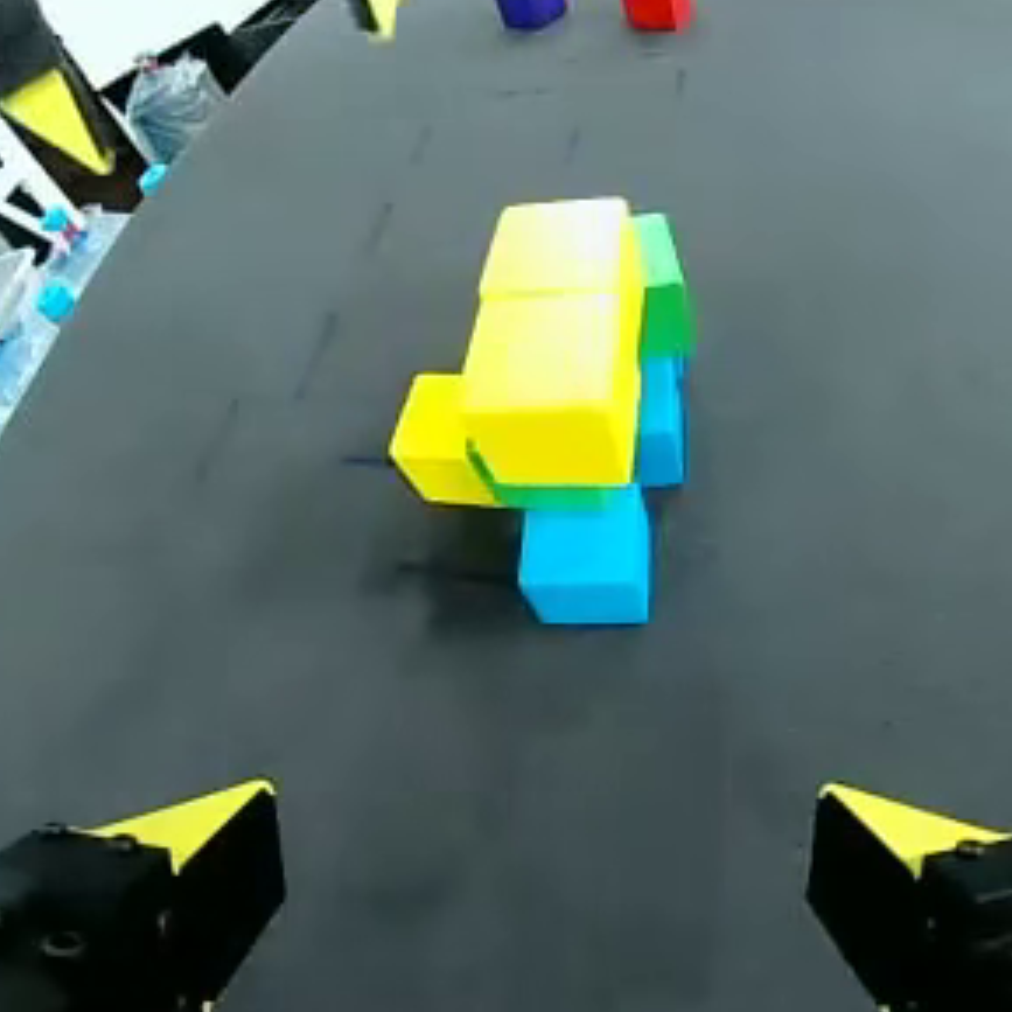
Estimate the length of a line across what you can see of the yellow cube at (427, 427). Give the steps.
Real size ~ 4.0 cm
Endpoints: (413, 381), (451, 501)
Apparent size = sqrt((451 - 413)**2 + (501 - 381)**2) = 126 px
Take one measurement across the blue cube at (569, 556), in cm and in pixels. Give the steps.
Real size ~ 3.2 cm
Endpoints: (523, 556), (649, 556)
Apparent size = 649 - 523 = 126 px
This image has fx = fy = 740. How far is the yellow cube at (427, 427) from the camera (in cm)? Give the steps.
Distance from the camera = focal length * real size / apparent size = 740 * 4.0 / 126 = 23.5 cm
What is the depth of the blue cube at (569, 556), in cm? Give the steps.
Distance from the camera = focal length * real size / apparent size = 740 * 3.2 / 126 = 18.8 cm
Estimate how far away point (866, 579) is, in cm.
19.5
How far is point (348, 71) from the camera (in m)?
0.42
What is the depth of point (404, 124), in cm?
35.9
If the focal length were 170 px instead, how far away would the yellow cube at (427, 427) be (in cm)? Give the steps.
Distance from the camera = focal length * real size / apparent size = 170 * 4.0 / 126 = 5.4 cm
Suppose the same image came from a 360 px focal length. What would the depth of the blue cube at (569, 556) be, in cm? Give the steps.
Distance from the camera = focal length * real size / apparent size = 360 * 3.2 / 126 = 9.1 cm
